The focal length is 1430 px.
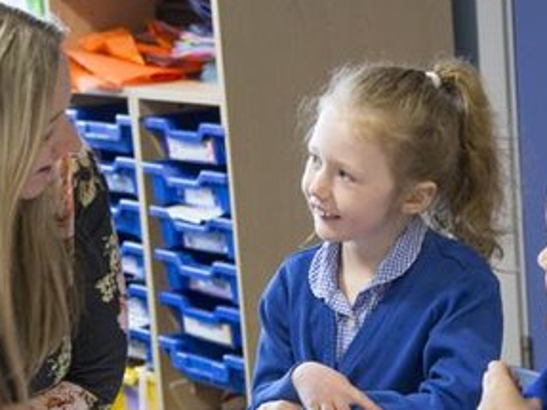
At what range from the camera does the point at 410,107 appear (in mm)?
1730

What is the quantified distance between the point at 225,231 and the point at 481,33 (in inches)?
27.2

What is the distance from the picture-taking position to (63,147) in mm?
1501

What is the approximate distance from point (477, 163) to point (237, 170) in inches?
45.4

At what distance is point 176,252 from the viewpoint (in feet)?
10.4

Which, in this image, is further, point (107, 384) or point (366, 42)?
point (366, 42)

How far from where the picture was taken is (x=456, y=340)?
5.21 feet

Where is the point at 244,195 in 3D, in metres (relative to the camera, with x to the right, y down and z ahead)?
(-0.06, -0.02, 2.91)

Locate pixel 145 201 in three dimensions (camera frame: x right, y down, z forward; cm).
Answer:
(-28, -1, 320)

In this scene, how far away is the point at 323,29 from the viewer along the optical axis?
9.65 ft

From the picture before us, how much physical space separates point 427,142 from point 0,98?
1.84 ft

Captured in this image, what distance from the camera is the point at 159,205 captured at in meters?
3.20

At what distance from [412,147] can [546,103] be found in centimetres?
125

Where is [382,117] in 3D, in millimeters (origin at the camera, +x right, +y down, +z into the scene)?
(131, -105, 1712)

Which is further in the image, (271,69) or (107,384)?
(271,69)

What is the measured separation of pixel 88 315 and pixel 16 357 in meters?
0.16

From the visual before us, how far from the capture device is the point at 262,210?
2932mm

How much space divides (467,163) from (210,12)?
1436 mm

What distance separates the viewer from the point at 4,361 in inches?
59.6

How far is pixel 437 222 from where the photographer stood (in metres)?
1.80

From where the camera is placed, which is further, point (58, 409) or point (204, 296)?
point (204, 296)
